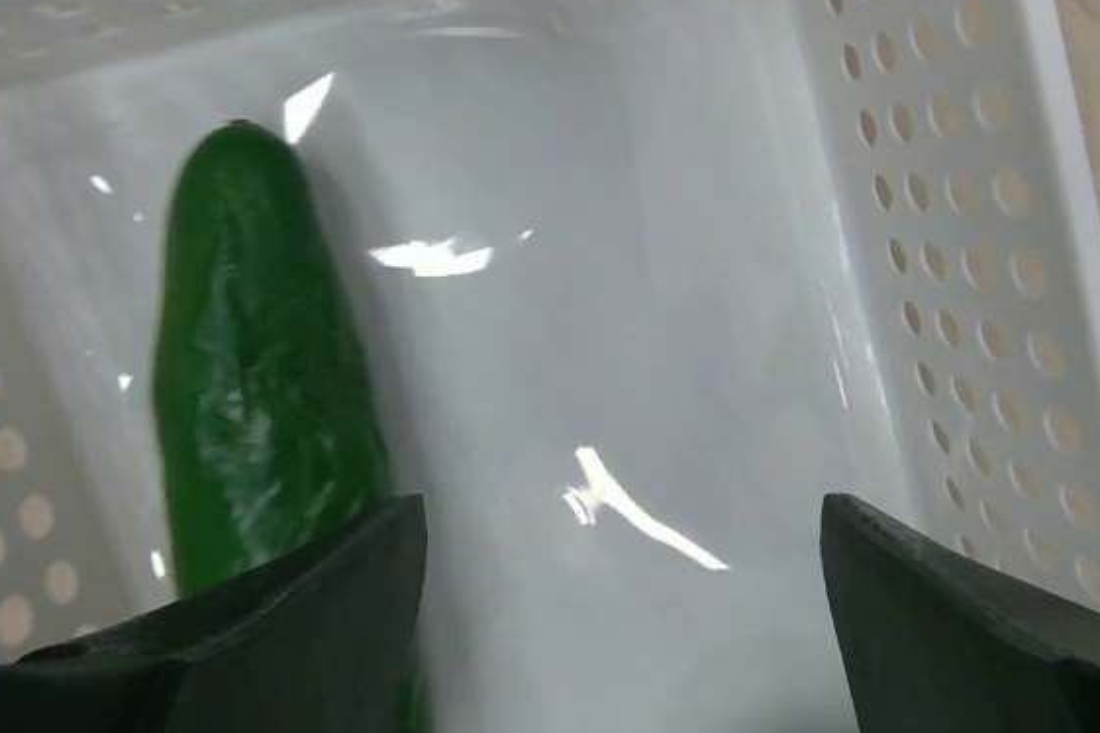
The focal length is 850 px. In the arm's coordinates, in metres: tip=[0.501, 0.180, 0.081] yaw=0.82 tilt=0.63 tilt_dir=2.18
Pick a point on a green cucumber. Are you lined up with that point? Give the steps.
Green cucumber: at (259, 361)
Where the gripper would land if it went straight down: (584, 394)
Offset right in the image ≈ -0.065 m
Offset up in the image ≈ 0.017 m
Image right, in the arm's axes = (cos(yaw), sin(yaw)) = (cos(0.82), sin(0.82)) = (0.682, 0.731)
Image up, in the arm's axes = (-sin(yaw), cos(yaw)) = (-0.731, 0.682)
Move = offset right * image right + offset up * image up = -0.065 * (0.682, 0.731) + 0.017 * (-0.731, 0.682) = (-0.057, -0.036) m
Goal = tip + move = (0.501, 0.180) + (-0.057, -0.036) = (0.444, 0.144) m
Distance to move = sqrt((-0.057)^2 + (-0.036)^2) = 0.067 m
Lined up (within 0.02 m)? 0.067 >= 0.02, so no
